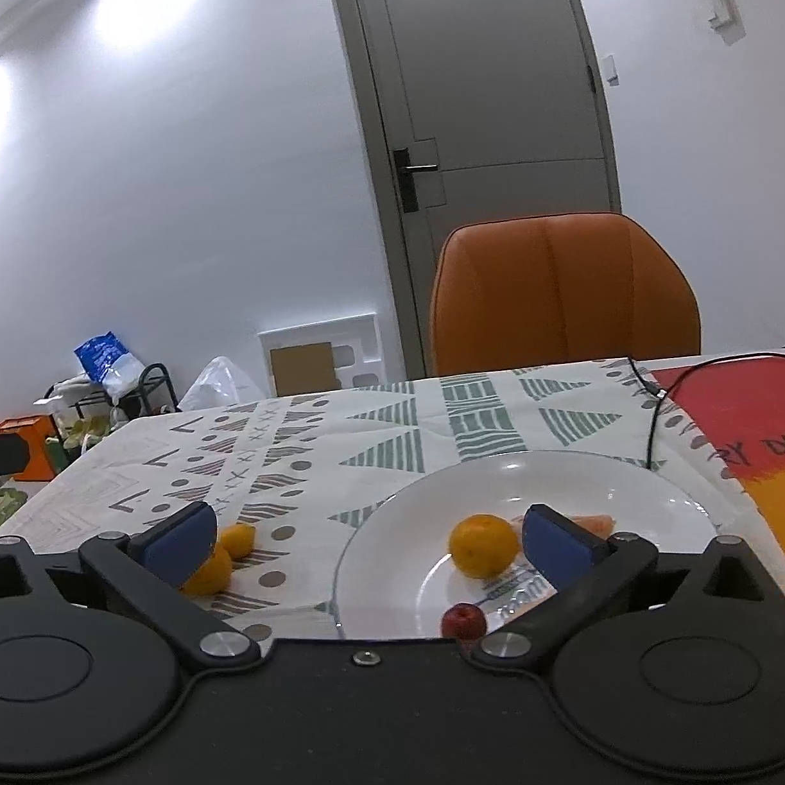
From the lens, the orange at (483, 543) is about 248 mm away.
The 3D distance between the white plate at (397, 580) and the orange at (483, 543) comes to 52 mm.
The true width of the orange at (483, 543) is 37 mm.
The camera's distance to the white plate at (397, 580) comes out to 256 mm.
